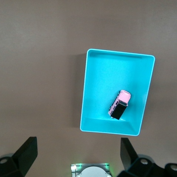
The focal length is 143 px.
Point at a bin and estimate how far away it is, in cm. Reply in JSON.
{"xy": [101, 79], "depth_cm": 61.5}
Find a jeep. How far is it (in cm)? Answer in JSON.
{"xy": [120, 104], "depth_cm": 59.0}
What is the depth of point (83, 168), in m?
0.739
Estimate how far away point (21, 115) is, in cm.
66.2
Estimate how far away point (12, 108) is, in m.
0.654
